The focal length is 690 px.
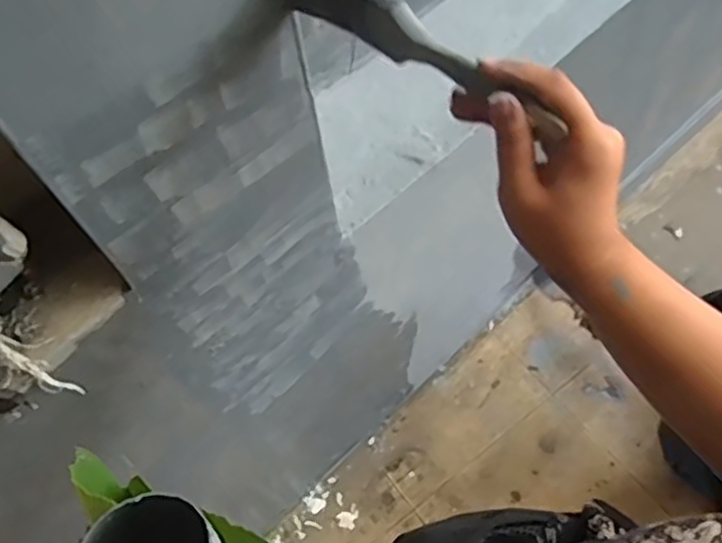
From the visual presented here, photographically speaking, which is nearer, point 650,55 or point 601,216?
point 601,216

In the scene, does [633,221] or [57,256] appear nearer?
[57,256]

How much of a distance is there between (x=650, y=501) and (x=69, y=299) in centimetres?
122.6

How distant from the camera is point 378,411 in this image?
148.8 cm

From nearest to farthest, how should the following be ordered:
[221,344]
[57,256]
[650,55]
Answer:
1. [57,256]
2. [221,344]
3. [650,55]

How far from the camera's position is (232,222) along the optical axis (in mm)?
655

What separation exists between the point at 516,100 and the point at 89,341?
1.412 feet

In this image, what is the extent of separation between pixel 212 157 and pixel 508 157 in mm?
269

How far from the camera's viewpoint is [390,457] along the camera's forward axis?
146.4cm

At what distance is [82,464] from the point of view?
382mm

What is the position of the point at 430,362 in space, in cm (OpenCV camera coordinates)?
(15.7, 20.7, 154.4)

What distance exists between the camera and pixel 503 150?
0.408m

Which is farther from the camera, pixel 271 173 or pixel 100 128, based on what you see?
pixel 271 173

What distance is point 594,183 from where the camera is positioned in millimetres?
403

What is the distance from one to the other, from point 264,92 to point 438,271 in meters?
1.007

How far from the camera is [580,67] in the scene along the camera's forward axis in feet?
4.684

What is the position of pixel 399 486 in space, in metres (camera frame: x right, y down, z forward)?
(0.081, 0.453, 1.435)

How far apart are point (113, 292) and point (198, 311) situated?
0.371 feet

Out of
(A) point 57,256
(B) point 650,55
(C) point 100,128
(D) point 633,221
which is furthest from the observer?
(D) point 633,221

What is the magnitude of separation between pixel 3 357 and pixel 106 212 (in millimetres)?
151

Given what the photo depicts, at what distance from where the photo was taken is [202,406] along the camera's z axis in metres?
0.855

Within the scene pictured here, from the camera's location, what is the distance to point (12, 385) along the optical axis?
568 millimetres

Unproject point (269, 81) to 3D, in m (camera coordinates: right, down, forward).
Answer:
(-0.074, -0.153, 0.558)
